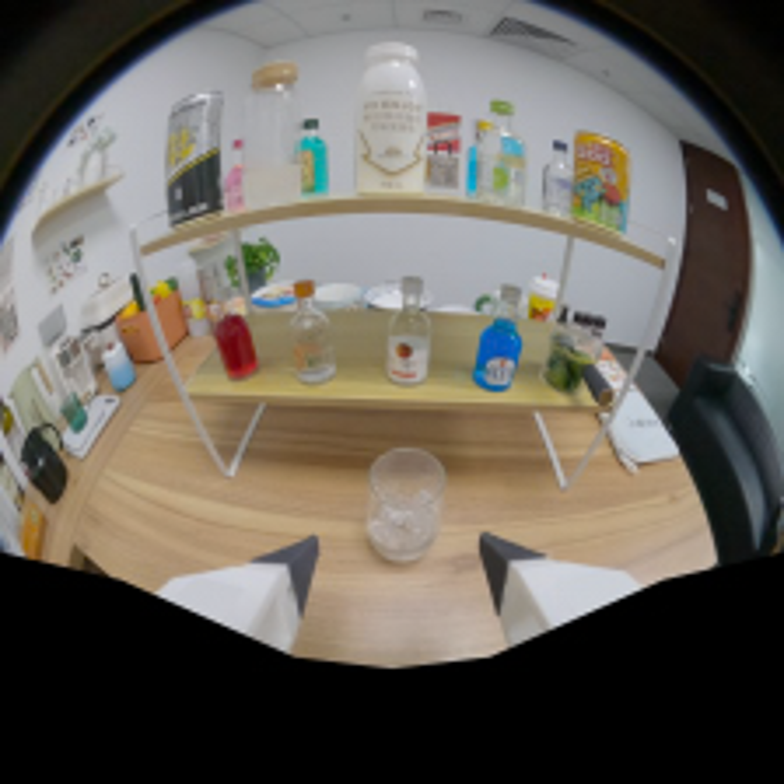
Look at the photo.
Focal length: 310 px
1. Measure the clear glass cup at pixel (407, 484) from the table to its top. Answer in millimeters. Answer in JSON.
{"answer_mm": 135}
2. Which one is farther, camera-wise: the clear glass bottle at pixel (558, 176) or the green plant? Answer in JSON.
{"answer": "green plant"}
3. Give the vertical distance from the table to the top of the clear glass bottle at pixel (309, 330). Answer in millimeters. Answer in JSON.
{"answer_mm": 248}
